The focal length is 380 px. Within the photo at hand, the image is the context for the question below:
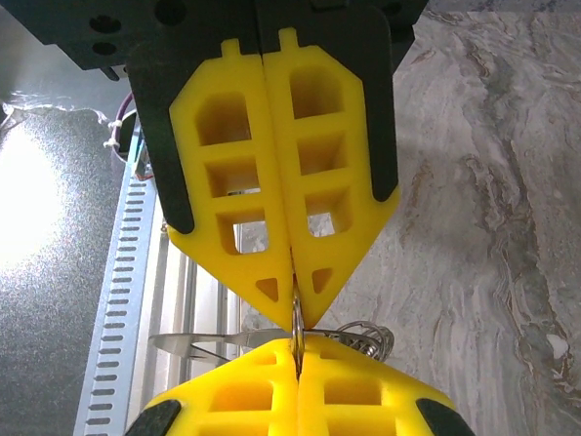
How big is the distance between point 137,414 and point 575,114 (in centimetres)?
61.6

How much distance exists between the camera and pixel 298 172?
8.1 cm

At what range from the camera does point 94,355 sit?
0.329 meters

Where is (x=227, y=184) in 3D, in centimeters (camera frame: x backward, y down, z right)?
(-9.3, -0.8, -1.5)

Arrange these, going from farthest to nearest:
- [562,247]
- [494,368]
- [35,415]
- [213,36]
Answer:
[562,247], [494,368], [35,415], [213,36]

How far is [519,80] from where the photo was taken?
0.530 meters

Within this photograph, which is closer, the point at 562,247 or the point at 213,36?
the point at 213,36

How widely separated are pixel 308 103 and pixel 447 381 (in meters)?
0.324

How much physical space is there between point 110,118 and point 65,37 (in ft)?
1.378

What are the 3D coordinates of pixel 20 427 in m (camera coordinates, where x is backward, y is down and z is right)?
(-0.301, 0.165, -0.212)

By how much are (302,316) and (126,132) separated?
43.5cm

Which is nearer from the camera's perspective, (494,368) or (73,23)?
(73,23)

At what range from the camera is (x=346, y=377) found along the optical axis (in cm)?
7.2

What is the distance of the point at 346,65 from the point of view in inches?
3.07

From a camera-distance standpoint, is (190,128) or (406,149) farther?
(406,149)

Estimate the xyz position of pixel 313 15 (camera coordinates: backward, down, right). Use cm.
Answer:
(-7.5, -4.1, 0.5)

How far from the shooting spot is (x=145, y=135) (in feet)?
0.255

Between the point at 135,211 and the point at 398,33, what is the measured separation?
351 mm

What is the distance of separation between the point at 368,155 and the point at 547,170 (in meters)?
0.472

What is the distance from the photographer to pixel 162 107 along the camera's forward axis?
7.7 centimetres

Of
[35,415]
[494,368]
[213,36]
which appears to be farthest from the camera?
[494,368]

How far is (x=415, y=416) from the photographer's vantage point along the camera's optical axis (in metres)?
0.059

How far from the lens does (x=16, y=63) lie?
501mm
